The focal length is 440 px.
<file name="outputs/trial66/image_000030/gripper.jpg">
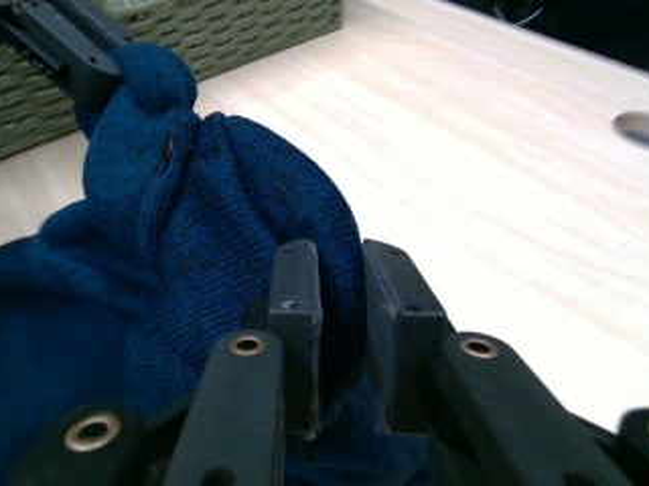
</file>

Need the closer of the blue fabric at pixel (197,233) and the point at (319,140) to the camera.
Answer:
blue fabric at pixel (197,233)
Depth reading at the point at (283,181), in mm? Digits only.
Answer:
101
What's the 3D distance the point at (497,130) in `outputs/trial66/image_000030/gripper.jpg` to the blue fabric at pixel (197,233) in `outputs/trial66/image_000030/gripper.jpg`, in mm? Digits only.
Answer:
299
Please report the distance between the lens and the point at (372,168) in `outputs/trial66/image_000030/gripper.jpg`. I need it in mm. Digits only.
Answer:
309
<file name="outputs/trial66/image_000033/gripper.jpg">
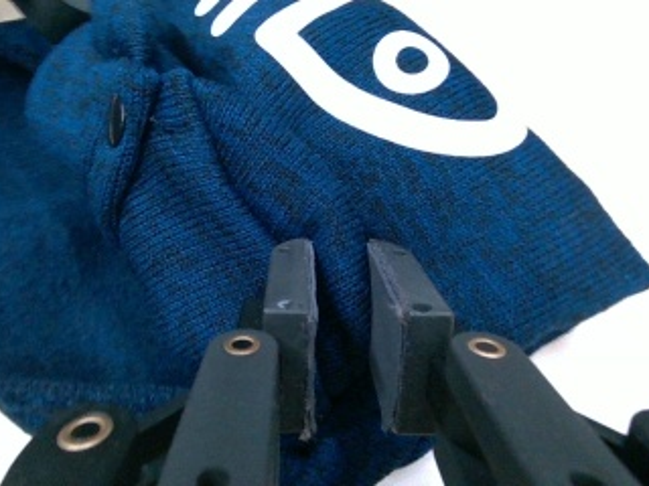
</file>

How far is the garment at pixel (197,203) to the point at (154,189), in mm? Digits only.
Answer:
12
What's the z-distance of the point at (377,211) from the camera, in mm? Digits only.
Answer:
106
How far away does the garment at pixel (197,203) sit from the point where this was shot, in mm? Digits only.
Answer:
98
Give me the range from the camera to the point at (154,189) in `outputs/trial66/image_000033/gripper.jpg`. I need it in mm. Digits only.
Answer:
101
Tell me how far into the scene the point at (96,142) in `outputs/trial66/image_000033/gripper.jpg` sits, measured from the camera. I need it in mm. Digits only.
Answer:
113
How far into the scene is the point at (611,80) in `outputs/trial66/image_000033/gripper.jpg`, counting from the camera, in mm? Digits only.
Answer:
203
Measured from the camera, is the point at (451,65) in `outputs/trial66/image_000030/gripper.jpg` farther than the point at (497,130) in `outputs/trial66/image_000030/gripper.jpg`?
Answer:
yes
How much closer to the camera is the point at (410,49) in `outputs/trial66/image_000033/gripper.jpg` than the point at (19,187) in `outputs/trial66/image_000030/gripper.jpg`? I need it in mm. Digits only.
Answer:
166
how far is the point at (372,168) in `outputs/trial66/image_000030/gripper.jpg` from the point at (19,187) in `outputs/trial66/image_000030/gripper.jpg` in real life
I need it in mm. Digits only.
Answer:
250
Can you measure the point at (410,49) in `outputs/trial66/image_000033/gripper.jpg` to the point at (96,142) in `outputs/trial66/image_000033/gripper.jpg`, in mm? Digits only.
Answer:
93
